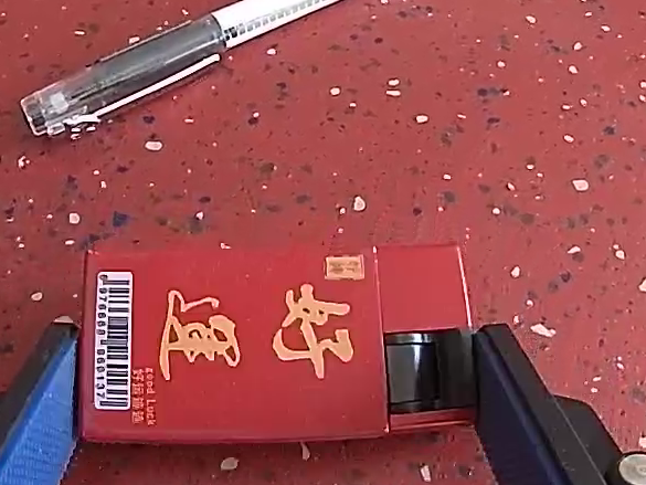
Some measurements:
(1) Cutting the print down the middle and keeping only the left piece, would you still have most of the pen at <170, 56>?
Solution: Yes
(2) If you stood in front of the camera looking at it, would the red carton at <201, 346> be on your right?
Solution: Yes
